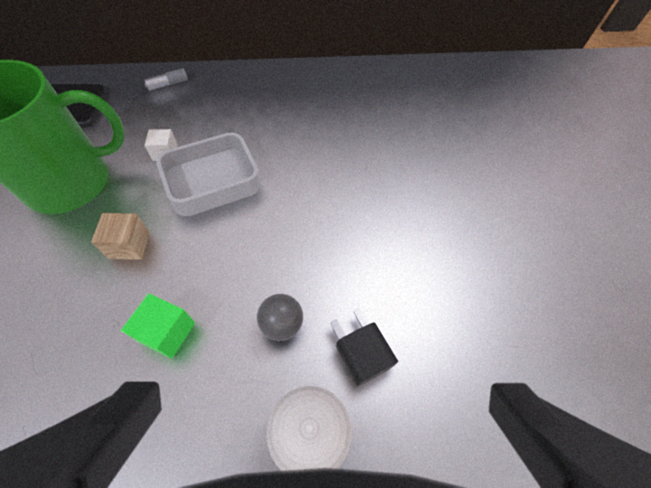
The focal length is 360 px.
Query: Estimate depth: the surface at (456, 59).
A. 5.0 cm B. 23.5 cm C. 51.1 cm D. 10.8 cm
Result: C. 51.1 cm
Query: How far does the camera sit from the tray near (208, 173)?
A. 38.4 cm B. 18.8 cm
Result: A. 38.4 cm
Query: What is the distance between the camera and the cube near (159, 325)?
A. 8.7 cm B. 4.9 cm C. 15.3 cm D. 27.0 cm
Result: D. 27.0 cm
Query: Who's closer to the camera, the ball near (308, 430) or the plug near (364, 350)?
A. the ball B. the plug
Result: A. the ball
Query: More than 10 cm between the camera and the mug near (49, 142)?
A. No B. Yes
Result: B. Yes
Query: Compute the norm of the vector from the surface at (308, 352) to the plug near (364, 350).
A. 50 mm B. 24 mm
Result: A. 50 mm
